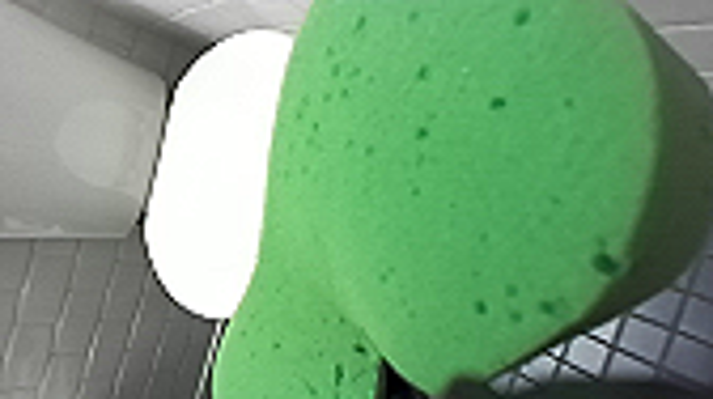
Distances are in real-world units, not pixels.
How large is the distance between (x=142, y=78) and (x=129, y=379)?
775 mm

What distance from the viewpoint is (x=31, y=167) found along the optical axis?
1.956 ft

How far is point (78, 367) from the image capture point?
0.882 meters

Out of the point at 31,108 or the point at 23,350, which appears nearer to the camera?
the point at 31,108

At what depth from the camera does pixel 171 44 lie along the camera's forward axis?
0.804 meters

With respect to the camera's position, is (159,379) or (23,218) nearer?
(23,218)

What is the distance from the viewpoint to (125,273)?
0.894 metres

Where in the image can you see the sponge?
(468,193)

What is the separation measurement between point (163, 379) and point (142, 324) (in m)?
0.198

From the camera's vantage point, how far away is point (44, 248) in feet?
2.554

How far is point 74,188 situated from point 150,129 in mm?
165

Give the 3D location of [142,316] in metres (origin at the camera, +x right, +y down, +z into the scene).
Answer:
(-0.524, 0.291, 0.947)

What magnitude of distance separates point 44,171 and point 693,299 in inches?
38.40

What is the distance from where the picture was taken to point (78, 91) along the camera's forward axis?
619 millimetres

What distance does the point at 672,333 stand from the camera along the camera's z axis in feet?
1.581

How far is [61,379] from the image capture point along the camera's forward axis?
0.866m

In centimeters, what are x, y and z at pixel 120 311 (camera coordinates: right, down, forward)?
(-55.7, 27.0, 91.1)

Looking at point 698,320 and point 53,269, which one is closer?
point 698,320
